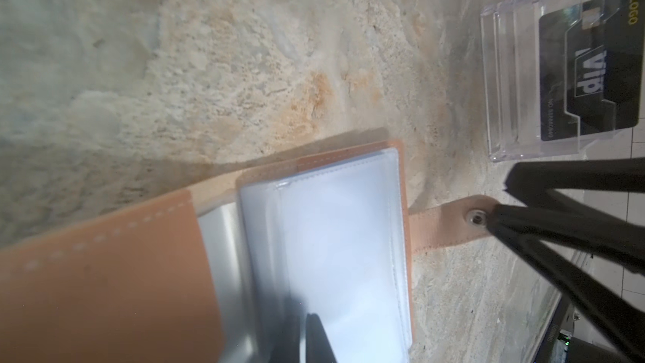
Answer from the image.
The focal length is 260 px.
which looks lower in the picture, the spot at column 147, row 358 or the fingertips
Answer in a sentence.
The spot at column 147, row 358 is lower in the picture.
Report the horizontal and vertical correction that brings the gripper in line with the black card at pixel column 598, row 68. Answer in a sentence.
Centering the claw on the black card at pixel column 598, row 68 means moving it 0.202m right and 0.073m up.
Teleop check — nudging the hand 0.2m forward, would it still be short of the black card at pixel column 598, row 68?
no
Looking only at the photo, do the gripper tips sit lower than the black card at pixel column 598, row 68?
Yes.
